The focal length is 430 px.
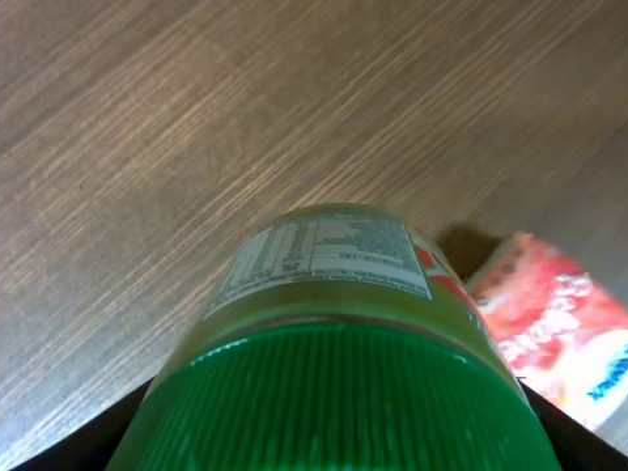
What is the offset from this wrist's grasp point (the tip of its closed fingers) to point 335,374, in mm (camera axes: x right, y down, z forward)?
(-2, -16, -38)

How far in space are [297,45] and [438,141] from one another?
8.9 cm

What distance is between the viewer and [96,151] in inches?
8.85

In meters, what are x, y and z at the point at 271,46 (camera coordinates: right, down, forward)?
(-0.022, -0.099, 0.223)

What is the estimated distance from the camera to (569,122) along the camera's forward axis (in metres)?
0.200

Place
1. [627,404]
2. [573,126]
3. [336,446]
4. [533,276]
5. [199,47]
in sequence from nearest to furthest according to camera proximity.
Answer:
1. [336,446]
2. [533,276]
3. [627,404]
4. [573,126]
5. [199,47]

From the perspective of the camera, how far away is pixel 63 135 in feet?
0.749

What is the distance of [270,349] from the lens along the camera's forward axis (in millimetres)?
61

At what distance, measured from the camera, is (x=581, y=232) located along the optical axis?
0.192 m

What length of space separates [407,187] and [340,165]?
3.5 cm

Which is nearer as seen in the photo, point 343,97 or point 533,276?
point 533,276

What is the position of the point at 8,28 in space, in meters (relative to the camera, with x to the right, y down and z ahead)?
(-0.168, -0.114, 0.241)

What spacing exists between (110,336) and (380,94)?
0.178 meters

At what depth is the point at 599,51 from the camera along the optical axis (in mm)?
203

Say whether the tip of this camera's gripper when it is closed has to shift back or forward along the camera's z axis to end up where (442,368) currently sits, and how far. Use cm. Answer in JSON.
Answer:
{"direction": "back", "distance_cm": 3.5}

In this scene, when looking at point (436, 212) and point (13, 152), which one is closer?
point (436, 212)

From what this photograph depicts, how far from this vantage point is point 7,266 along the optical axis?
0.221 meters

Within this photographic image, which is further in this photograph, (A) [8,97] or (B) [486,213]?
(A) [8,97]

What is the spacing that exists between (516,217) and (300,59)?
0.135m

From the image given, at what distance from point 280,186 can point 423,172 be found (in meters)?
0.070

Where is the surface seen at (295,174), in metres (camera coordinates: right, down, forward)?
(-0.009, -0.030, 0.212)

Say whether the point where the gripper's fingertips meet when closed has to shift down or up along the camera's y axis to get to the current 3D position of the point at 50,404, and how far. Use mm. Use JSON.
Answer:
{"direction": "down", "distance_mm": 46}

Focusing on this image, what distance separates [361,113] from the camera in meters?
0.213

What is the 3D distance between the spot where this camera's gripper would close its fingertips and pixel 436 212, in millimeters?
128

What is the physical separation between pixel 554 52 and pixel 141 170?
0.217 metres

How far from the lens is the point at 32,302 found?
0.217 meters

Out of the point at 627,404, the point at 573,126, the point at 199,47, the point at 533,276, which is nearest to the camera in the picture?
the point at 533,276
